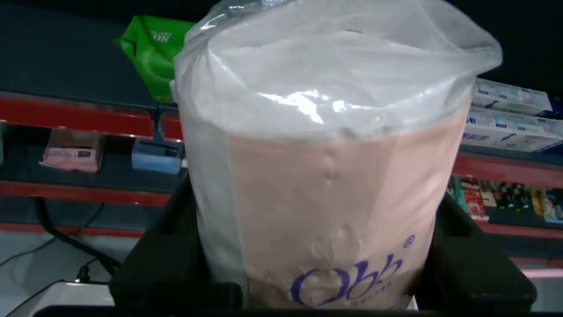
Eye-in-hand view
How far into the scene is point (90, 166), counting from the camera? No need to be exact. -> 0.71 m
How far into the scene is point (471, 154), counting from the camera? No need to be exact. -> 0.46 m
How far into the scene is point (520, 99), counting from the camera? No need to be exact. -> 0.45 m
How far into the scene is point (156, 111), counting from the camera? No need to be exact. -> 0.38 m
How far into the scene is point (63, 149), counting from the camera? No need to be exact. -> 0.70 m
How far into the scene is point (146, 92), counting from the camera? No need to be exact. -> 0.39 m
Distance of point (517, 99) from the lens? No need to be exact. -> 0.45 m
